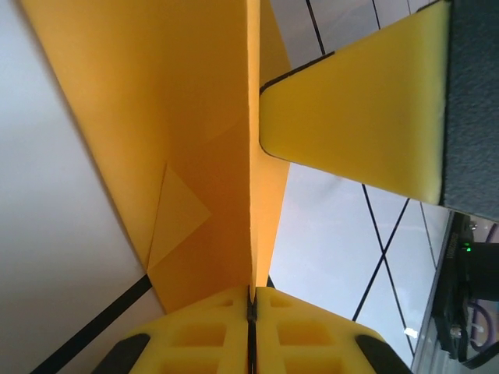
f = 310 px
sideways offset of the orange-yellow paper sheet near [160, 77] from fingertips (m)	left: 0.025
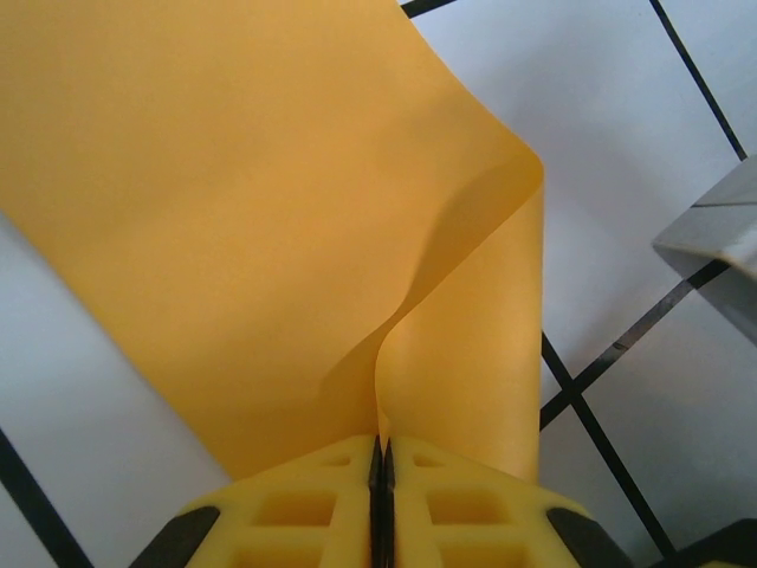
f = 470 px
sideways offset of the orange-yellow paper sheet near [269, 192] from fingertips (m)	left: 0.024
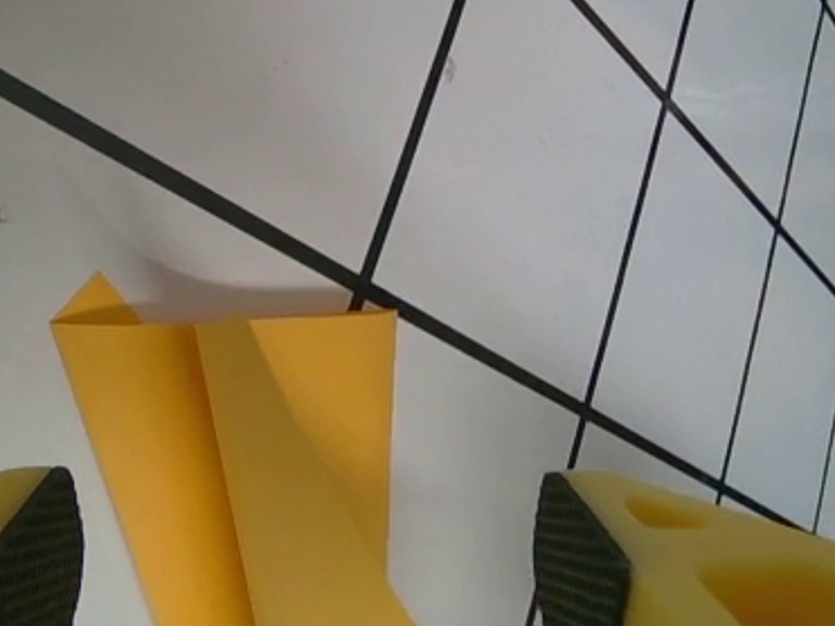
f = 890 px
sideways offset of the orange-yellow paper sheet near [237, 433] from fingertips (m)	left: 0.011
